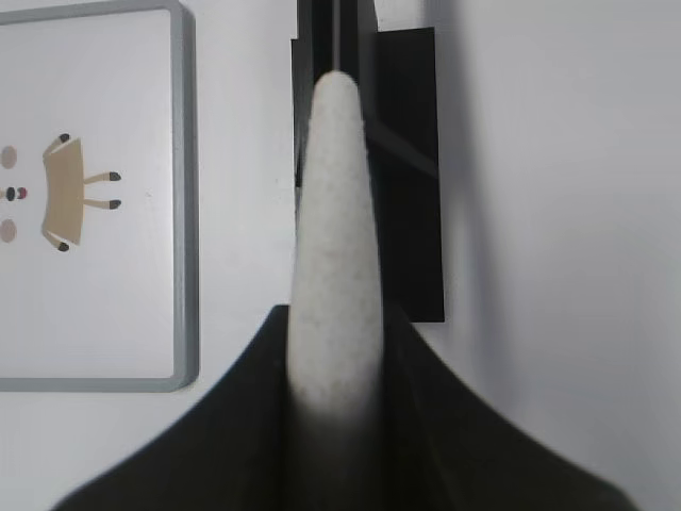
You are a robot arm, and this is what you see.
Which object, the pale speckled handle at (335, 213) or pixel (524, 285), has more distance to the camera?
I think pixel (524, 285).
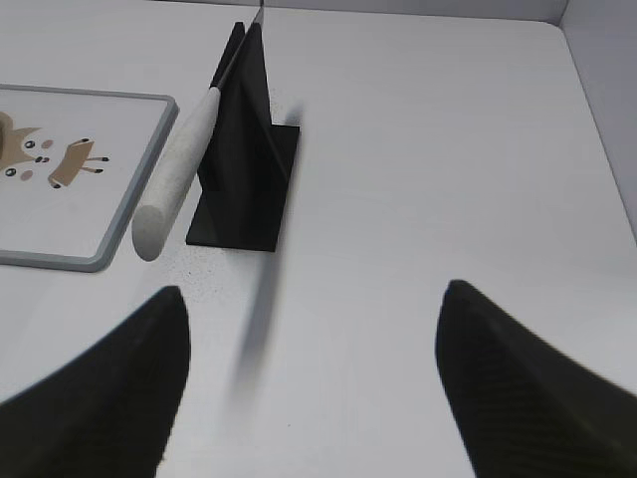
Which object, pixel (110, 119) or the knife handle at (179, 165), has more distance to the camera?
I think pixel (110, 119).
